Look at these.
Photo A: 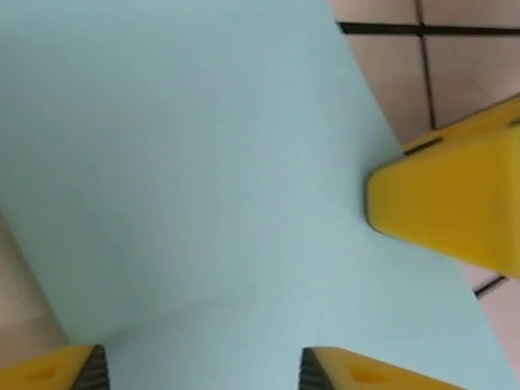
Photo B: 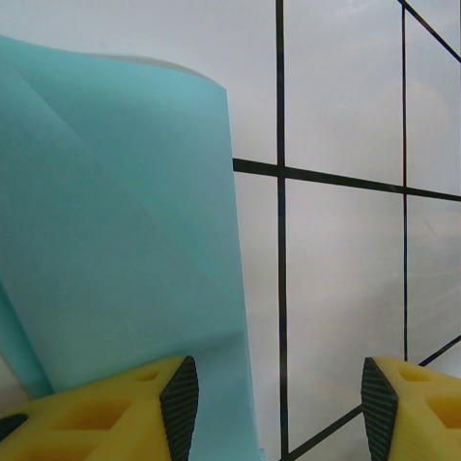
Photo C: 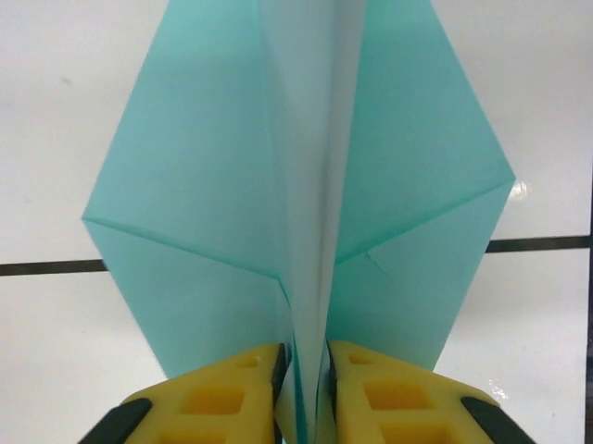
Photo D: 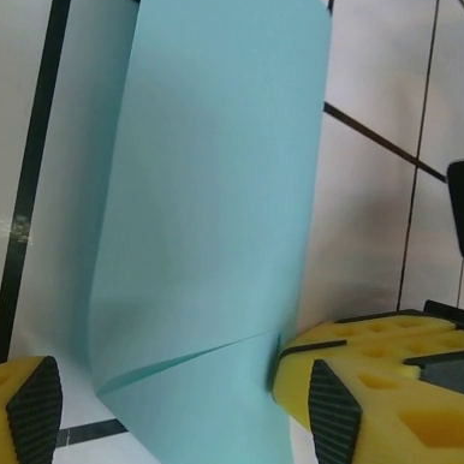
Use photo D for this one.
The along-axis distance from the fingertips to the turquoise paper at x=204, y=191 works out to 47 mm.
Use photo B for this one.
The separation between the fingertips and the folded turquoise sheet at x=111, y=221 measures 54 mm.
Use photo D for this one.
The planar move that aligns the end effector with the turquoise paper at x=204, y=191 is 5 mm to the right and 19 mm up.
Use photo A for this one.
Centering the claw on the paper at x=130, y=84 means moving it 15 mm to the left and 37 mm up.
